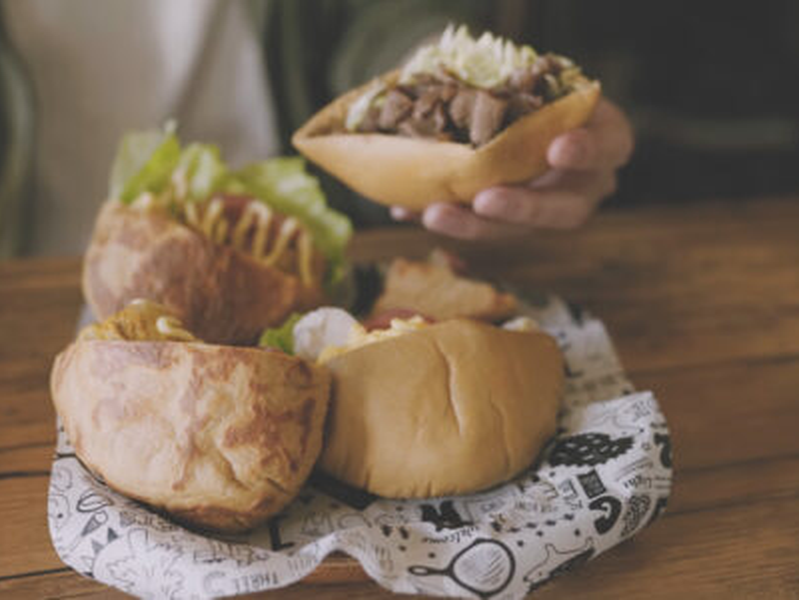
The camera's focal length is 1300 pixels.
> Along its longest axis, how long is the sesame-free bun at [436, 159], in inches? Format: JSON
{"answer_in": 4.7}
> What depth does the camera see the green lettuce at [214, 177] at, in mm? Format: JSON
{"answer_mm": 624}
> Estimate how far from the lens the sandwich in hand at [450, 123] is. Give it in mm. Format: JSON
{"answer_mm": 534}
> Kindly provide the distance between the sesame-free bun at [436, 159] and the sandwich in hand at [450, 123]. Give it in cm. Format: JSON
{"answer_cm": 1.6}
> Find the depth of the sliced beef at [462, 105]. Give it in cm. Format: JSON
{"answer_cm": 53.0}
